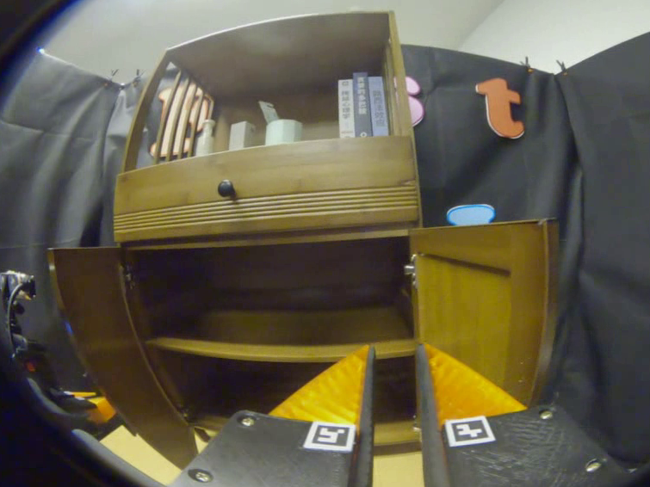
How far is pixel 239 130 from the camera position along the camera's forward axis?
54.1 centimetres

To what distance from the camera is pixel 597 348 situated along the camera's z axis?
1.676ft

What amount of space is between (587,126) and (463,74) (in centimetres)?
53.8

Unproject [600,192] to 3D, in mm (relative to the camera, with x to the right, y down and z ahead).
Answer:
(854, -183, 529)

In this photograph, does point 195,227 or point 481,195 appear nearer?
point 195,227

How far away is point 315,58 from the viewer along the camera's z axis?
59.2cm

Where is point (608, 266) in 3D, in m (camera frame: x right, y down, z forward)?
(0.847, 0.096, 0.505)

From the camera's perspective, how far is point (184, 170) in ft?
1.359

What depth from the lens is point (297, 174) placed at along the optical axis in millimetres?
405

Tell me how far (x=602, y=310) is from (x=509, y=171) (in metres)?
0.641

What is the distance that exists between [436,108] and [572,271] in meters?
0.826

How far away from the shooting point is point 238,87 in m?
0.678

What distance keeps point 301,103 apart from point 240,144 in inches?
10.90

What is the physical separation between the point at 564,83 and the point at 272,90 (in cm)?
109.3

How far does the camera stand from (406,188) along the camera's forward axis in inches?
15.45

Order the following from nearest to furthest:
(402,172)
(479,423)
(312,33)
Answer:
(479,423) < (402,172) < (312,33)

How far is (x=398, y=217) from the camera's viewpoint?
1.284 feet

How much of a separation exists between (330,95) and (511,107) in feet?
2.311

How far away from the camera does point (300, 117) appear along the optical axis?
0.687 m

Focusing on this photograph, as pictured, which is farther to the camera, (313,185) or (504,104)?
(504,104)

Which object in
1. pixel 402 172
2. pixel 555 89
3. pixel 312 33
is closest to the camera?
pixel 402 172

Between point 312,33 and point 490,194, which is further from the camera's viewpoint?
point 490,194

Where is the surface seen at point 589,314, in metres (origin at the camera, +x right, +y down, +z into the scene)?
(0.854, 0.294, 0.573)
